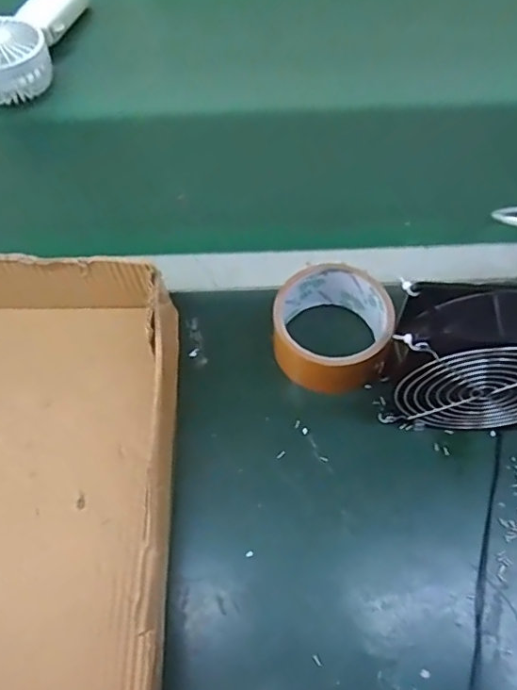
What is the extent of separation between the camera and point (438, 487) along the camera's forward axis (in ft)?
1.232

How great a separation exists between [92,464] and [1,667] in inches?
5.80

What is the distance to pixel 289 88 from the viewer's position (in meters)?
0.639

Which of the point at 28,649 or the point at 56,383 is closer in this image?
the point at 28,649

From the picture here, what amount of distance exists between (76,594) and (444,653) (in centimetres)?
25.2

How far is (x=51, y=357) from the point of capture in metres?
0.431

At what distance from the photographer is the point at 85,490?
0.381 metres

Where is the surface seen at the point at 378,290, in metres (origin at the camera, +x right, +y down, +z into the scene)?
(0.091, -0.038, 0.411)

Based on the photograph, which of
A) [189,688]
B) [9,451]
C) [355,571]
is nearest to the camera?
[189,688]

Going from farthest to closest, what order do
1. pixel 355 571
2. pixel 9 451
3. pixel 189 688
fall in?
pixel 9 451, pixel 355 571, pixel 189 688

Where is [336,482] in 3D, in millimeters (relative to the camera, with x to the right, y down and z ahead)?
(58, 103, 378)

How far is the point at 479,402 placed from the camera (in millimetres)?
356

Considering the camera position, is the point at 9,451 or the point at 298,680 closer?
the point at 298,680

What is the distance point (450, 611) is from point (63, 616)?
10.37 inches

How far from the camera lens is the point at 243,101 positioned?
2.050 ft

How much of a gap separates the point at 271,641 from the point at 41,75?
0.574m

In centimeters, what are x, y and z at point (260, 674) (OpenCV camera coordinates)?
(0.1, 21.6, 31.6)

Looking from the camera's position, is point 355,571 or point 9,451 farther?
point 9,451

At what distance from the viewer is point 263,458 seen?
38.8 cm

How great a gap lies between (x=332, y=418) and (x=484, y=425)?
0.111 meters

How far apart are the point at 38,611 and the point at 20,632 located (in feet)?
0.056

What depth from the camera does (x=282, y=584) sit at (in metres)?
0.344

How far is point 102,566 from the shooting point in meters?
0.352
